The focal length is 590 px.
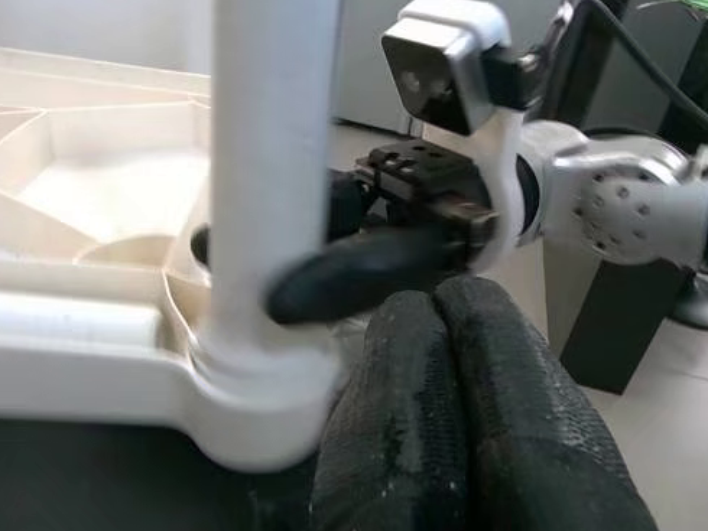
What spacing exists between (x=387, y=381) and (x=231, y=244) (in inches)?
6.10

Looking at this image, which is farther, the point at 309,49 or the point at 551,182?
the point at 551,182

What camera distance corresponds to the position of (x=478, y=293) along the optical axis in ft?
0.28

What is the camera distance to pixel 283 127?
0.20 metres

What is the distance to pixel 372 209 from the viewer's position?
0.26 meters

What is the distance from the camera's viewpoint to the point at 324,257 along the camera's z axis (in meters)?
0.21

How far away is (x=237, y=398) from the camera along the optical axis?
0.23 metres

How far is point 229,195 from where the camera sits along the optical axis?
0.685 ft

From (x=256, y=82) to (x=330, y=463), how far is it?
157 millimetres

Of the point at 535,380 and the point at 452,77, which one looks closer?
the point at 535,380

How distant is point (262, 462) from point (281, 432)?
0.056ft

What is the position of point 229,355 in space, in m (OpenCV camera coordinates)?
(-0.047, 0.034, 0.230)

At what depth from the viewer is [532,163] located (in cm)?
28.7

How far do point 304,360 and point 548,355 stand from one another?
17.0 cm

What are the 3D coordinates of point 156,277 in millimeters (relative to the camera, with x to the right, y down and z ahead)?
(-82, 5, 254)

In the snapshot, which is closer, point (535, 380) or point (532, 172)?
point (535, 380)

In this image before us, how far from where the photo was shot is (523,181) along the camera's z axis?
0.928ft

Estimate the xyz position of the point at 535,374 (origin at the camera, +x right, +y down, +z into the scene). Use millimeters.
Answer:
(21, 13, 67)

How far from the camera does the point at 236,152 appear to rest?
0.671 ft

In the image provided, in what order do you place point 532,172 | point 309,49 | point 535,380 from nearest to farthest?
point 535,380, point 309,49, point 532,172

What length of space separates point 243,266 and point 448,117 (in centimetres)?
9.8

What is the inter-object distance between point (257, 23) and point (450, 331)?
14.8 cm

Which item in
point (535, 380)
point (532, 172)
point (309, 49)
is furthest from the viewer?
point (532, 172)
